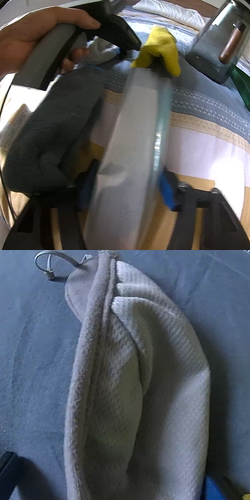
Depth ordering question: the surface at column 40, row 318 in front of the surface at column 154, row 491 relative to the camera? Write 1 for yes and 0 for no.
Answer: 0
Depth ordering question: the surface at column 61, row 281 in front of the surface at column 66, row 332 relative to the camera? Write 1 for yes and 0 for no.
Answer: 0
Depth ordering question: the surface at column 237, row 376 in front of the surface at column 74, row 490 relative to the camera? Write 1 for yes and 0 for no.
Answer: 0
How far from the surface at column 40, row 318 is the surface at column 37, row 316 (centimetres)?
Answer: 0.3 centimeters.
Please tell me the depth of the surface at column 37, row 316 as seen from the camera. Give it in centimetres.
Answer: 12.5 centimeters.
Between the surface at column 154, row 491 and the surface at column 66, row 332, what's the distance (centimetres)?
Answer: 9.5 centimeters.
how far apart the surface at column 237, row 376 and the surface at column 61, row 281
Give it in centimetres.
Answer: 13.2 centimeters.
